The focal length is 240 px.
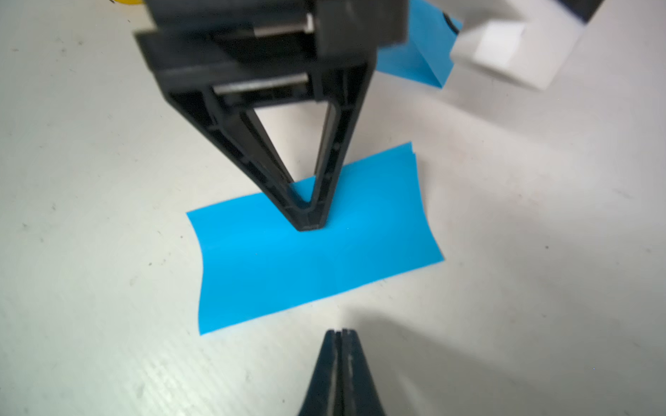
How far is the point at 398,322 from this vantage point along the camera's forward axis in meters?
0.111

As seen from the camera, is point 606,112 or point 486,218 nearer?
point 486,218

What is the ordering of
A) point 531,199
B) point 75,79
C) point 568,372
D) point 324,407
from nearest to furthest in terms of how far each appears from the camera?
point 324,407 → point 568,372 → point 531,199 → point 75,79

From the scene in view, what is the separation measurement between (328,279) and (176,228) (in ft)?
0.300

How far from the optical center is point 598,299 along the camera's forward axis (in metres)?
0.109

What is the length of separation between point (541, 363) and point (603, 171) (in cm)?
11.0

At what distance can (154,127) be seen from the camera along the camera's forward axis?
0.564ft

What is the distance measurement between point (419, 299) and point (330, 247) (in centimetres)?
4.9

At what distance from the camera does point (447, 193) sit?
134 millimetres

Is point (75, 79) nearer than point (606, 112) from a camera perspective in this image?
No

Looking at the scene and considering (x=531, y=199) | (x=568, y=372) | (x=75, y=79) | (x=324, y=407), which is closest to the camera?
(x=324, y=407)

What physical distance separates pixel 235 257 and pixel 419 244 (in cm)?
9.7

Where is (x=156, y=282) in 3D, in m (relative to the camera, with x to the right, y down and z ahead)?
(-0.092, 0.036, 0.126)

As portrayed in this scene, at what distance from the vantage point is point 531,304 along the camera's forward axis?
110 millimetres

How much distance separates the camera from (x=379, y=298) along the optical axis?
4.53 inches

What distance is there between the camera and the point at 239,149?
88 mm

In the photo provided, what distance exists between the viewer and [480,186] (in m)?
0.135

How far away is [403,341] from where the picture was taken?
0.353ft

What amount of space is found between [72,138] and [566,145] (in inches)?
12.98

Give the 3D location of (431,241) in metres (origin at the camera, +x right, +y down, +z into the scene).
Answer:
(0.051, 0.016, 0.124)

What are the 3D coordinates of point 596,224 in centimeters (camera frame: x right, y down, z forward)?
(13.8, 0.8, 12.3)

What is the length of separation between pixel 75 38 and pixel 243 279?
291 millimetres
